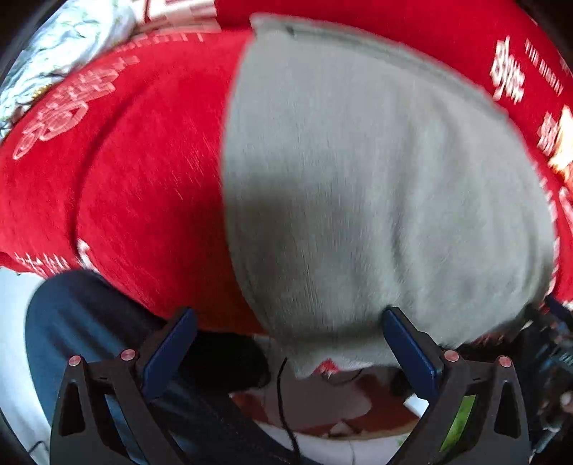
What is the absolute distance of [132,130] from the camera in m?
0.13

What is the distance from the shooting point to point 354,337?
0.12 m

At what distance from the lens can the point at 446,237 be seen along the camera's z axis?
11.2 cm

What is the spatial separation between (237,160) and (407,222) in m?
0.10

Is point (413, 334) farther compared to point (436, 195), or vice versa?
point (436, 195)

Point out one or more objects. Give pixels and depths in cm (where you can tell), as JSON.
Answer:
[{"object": "red blanket", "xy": [136, 172], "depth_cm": 12.3}, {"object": "crumpled white floral cloth", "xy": [68, 47]}, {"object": "grey folded garment", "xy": [358, 172], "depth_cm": 10.6}]

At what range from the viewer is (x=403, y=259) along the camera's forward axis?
0.359 feet

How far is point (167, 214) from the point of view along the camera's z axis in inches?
4.86

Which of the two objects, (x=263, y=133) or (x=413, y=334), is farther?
(x=263, y=133)

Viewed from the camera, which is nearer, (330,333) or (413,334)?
(413,334)

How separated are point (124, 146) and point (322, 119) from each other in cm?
14.8

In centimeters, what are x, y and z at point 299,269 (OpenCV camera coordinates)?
(0.5, 1.3, 11.2)

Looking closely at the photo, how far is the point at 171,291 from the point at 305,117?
133mm

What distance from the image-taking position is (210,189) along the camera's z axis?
11.7 cm

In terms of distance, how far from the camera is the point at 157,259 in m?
0.12

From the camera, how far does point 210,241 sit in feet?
0.40

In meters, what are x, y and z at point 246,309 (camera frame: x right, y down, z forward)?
(-0.024, 0.038, 0.123)

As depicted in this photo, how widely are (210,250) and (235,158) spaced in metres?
0.05
